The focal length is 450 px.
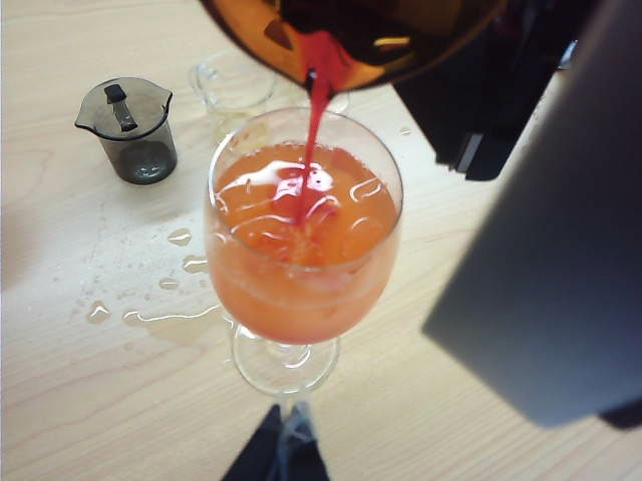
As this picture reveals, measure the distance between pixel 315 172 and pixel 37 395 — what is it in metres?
0.244

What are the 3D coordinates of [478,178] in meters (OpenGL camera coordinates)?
(0.053, 0.022, -0.160)

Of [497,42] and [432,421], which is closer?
[497,42]

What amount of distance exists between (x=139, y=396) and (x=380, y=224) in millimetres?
217

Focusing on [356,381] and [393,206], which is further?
[356,381]

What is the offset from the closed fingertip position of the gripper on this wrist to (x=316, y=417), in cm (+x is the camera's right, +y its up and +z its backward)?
(0.1, -7.9, -20.8)

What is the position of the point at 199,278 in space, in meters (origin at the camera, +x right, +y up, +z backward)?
(-0.096, -0.027, -0.337)

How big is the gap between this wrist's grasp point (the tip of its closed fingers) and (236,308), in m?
0.080

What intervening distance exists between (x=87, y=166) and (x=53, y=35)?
0.526 feet

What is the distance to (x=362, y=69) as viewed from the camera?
0.302 feet

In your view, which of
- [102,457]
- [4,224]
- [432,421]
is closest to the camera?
[102,457]

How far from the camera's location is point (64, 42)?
1.395 feet

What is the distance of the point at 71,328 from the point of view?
0.309m

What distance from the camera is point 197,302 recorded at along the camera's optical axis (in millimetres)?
328

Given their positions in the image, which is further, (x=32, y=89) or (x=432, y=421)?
(x=32, y=89)

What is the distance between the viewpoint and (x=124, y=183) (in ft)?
1.198

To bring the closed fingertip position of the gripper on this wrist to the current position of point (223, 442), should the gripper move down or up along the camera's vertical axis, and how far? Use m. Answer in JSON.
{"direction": "down", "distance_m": 0.089}

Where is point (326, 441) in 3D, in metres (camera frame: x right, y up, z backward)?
(-0.002, -0.130, -0.297)

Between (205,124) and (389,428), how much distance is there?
290 millimetres

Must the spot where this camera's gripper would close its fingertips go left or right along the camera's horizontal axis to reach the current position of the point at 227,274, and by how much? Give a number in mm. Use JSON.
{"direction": "left", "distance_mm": 26}

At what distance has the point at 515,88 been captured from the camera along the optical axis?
0.406 feet

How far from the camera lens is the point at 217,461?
284 millimetres

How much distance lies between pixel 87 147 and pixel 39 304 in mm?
135

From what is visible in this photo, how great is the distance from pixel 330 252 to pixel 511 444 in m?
0.234

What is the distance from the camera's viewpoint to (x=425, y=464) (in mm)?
298

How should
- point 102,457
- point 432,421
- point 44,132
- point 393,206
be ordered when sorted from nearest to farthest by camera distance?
point 393,206 → point 102,457 → point 432,421 → point 44,132

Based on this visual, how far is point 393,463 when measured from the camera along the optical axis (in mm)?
296
